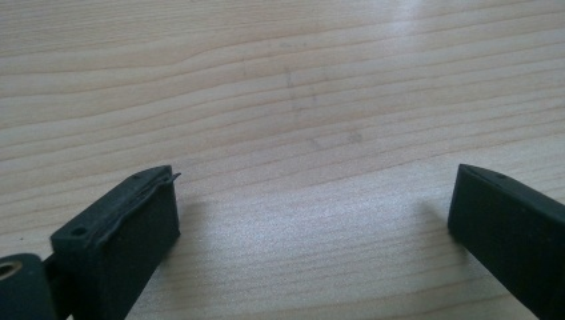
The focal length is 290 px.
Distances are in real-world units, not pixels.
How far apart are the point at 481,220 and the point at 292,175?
63 millimetres

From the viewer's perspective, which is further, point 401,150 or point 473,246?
point 401,150

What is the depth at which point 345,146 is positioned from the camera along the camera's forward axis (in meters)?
0.119

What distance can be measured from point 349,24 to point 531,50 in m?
0.088

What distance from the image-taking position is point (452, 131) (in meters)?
0.122

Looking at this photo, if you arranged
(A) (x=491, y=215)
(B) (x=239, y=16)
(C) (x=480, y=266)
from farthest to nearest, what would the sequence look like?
(B) (x=239, y=16)
(C) (x=480, y=266)
(A) (x=491, y=215)

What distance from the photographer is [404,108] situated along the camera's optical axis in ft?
0.415

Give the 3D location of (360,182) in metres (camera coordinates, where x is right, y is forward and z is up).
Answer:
(0.030, 0.113, -0.008)

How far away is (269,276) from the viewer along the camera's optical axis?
0.099 meters

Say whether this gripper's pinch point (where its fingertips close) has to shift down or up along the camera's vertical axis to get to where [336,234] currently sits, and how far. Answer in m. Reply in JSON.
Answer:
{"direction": "down", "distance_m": 0.019}

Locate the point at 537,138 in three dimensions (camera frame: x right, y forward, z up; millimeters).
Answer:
(107, 120, 9)

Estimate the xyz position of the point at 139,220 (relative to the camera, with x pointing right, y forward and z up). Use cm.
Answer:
(-3.4, 6.9, -1.4)

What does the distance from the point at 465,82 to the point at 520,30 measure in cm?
4.8

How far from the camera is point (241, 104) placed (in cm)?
12.8

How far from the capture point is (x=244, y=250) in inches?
4.04

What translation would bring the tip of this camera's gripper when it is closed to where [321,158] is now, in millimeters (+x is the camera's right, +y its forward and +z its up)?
(6, 4, 8)

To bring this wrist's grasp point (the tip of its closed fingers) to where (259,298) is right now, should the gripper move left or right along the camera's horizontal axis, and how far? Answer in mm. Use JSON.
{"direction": "left", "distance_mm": 17}

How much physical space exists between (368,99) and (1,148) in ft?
0.514

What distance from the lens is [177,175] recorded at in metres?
0.112

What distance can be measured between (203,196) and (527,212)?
9.7 centimetres

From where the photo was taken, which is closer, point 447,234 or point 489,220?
point 489,220

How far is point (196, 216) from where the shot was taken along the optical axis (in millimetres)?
108

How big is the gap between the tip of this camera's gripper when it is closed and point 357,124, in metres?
0.033

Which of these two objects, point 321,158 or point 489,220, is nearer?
point 489,220

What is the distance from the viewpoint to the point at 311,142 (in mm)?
120

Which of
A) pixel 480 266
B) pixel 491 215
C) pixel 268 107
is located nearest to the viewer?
pixel 491 215

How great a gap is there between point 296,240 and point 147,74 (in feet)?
0.335
